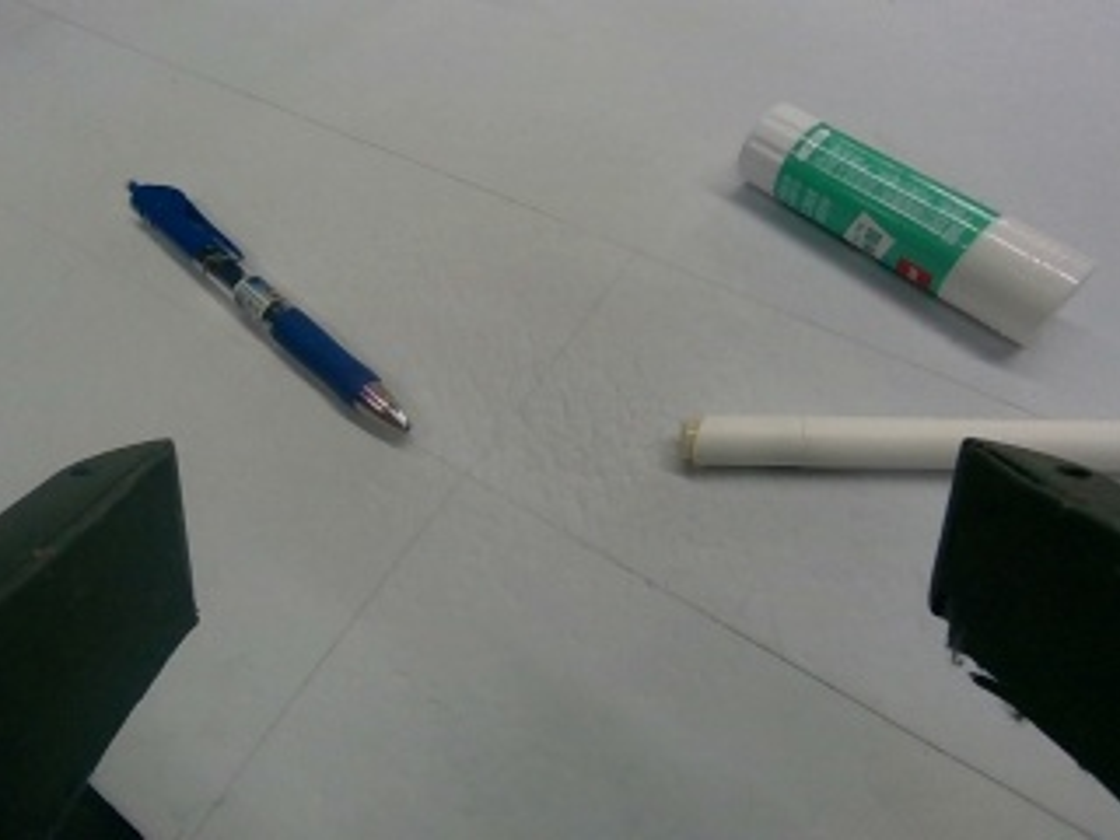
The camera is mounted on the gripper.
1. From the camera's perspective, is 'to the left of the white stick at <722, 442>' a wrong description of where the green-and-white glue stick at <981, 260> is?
yes
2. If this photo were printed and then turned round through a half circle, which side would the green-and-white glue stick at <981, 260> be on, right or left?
left
